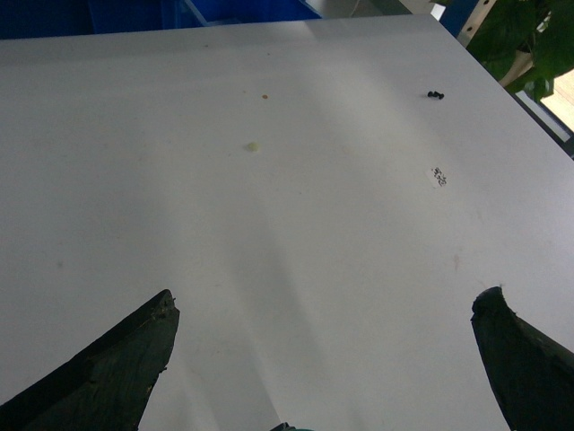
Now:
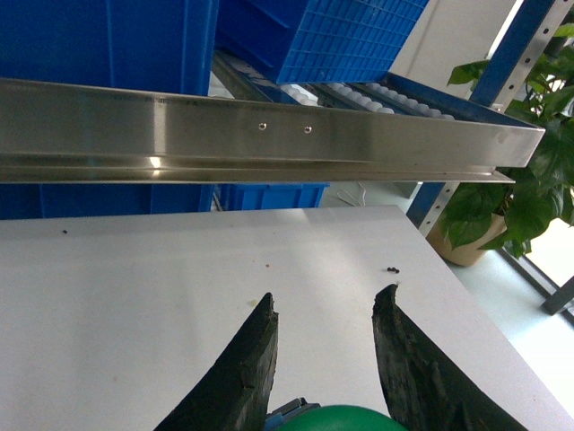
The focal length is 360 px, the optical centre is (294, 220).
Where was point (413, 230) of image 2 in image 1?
[454, 45]
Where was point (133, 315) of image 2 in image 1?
[75, 175]
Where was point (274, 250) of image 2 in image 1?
[272, 76]
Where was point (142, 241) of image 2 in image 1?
[72, 71]
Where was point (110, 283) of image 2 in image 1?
[32, 132]
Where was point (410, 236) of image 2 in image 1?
[452, 53]
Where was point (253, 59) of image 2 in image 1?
out of view
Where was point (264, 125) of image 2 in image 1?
out of view
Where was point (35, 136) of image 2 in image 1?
out of view
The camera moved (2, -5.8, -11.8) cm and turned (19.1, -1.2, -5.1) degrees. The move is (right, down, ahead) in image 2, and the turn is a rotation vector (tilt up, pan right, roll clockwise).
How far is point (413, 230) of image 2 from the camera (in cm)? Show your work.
Match in image 1: (454, 45)
Lens distortion: small
Without the rotation = (454, 45) rotated by (-19.1, 1.2, 5.1) degrees = (457, 189)
Disparity in x = 457 - 413 = 44 px
Pixels from centre = 457 - 294 = 163 px
Depth = (focal length * move right - pixels from centre * move ahead) / disparity = (360 * 2 - 163 * (-11.8)) / 44 = (720 - (-1923.4)) / 44 = 2643.4 / 44 = 60.1 cm
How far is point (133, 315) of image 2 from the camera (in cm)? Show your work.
Match in image 1: (75, 175)
Lens distortion: small
Without the rotation = (75, 175) rotated by (-19.1, 1.2, 5.1) degrees = (84, 277)
Disparity in x = 84 - 133 = -49 px
Pixels from centre = 84 - 294 = -210 px
Depth = (focal length * move right - pixels from centre * move ahead) / disparity = (360 * 2 - (-210) * (-11.8)) / (-49) = (720 - 2478) / (-49) = -1758 / (-49) = 35.9 cm
